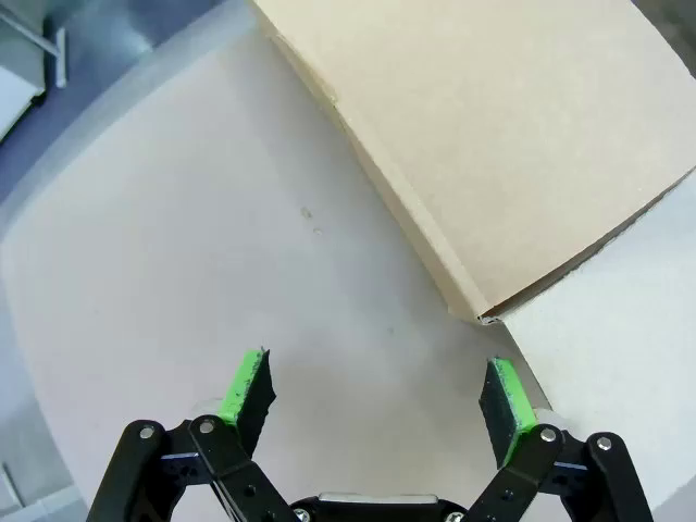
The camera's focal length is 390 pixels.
- Checking: how far is the spot at (249,502) from the spot at (185,457)? Answer in millimeters. A rough figure will do. Return JSON.
- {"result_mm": 27}
- Which one's nearer, the spot at (504,405) or the spot at (558,447)? Return JSON.
- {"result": "spot at (558,447)"}
- The spot at (226,327) is it farther from camera than the spot at (131,505)? Return JSON.
- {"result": true}
